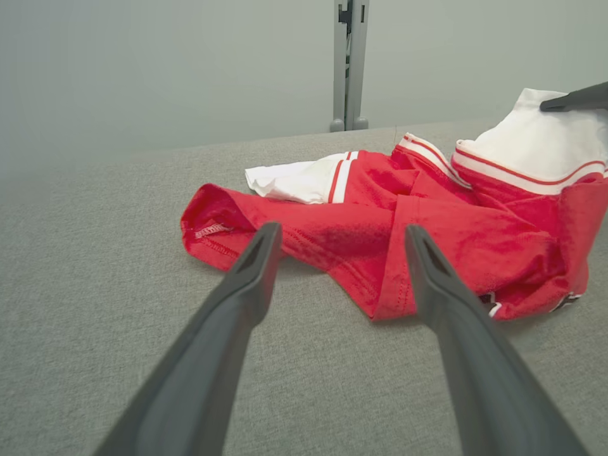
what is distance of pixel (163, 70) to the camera 67.9 cm
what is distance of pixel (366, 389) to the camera 18.2 cm
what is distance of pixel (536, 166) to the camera 24.7 cm
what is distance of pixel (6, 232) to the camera 30.6 cm
